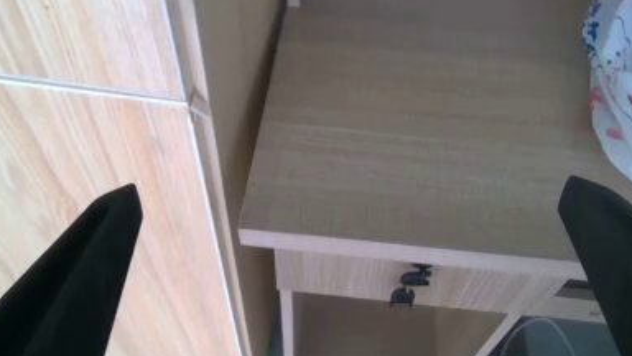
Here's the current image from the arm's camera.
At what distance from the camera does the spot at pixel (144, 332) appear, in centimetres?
81.4 cm
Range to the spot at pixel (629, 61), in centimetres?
54.4 cm
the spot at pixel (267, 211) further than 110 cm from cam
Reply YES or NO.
NO
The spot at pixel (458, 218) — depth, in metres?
0.483 m
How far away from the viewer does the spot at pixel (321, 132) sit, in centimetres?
53.9 cm
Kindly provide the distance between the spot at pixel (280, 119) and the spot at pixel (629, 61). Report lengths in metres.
0.338 m
